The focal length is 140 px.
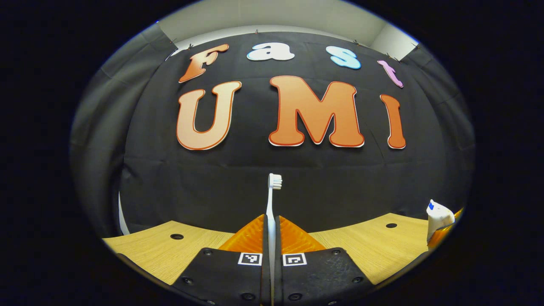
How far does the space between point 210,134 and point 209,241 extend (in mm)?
479

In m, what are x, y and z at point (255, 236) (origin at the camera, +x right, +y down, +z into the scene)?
(-0.013, 0.073, 0.093)

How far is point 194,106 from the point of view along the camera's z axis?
1.630 ft

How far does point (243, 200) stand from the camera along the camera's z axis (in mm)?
484

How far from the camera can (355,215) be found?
0.474m

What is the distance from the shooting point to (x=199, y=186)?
0.484m

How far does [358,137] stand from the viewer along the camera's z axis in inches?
18.62

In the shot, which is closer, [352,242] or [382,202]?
[352,242]

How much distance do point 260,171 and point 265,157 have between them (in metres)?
0.059

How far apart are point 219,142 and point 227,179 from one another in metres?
0.164

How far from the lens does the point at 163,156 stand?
19.30 inches

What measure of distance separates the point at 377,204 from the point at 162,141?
1096 mm

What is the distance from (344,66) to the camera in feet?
1.605

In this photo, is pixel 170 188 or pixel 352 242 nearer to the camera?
pixel 352 242

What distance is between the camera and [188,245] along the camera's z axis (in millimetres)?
319

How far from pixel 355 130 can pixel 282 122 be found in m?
0.304

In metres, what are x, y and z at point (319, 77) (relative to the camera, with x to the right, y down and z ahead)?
(0.219, -0.408, 0.493)

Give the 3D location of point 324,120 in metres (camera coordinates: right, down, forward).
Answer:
(0.201, -0.161, 0.476)

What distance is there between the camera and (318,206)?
466 mm

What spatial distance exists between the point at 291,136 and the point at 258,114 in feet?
0.505
